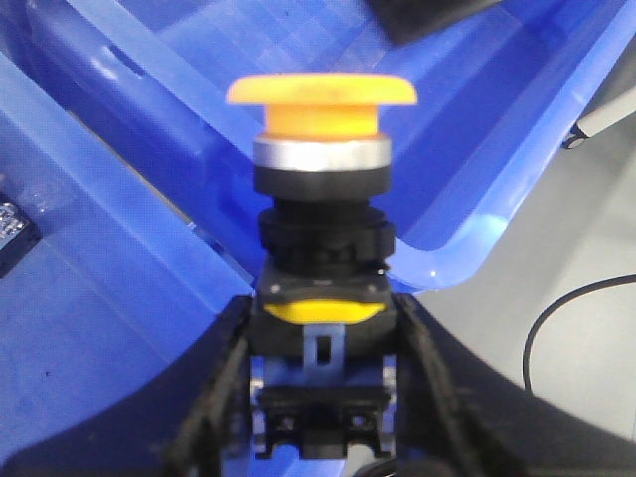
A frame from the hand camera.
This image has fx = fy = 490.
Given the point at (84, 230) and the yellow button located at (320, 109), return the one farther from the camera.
the point at (84, 230)
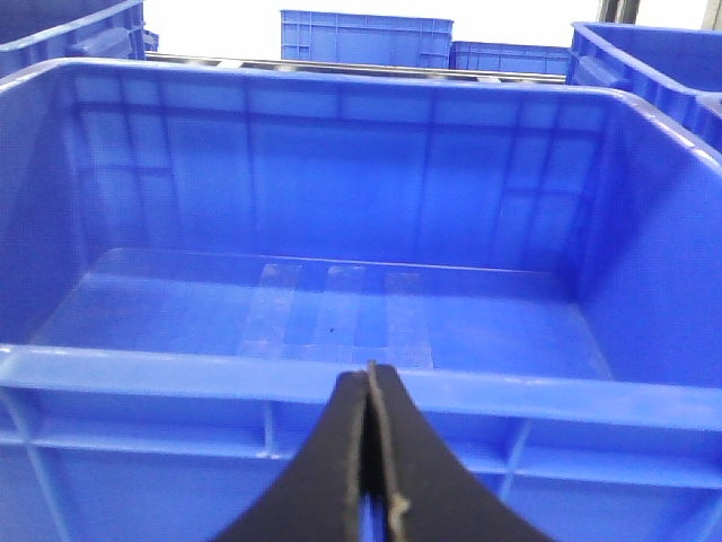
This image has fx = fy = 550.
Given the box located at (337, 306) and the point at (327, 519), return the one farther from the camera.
the box located at (337, 306)
